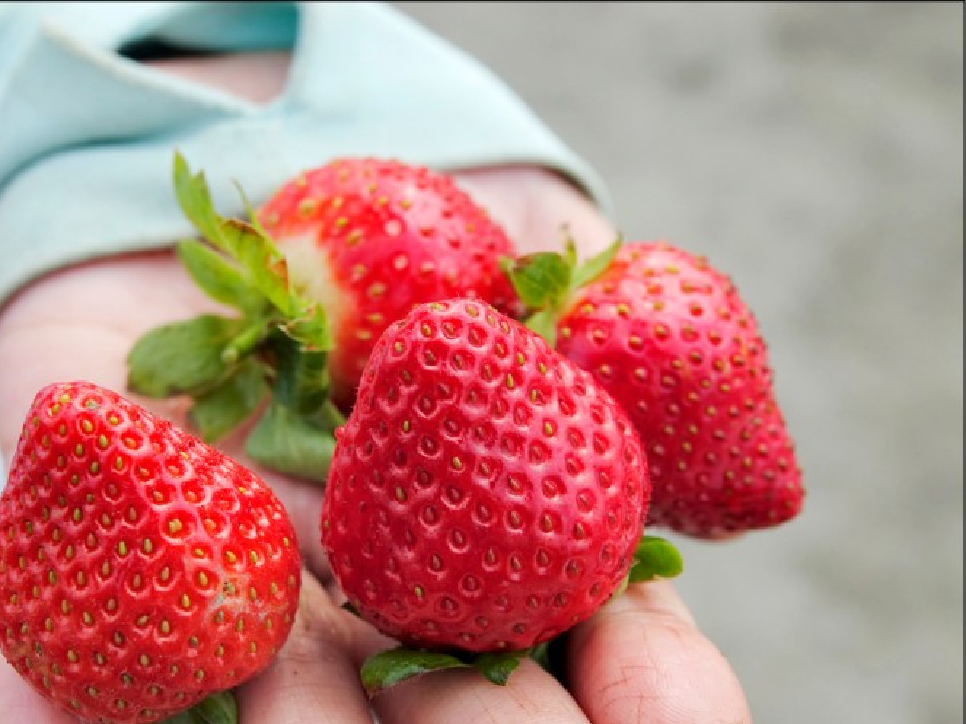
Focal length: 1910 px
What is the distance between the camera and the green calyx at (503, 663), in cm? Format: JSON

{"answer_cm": 22.9}

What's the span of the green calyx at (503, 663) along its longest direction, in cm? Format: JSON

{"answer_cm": 4.1}

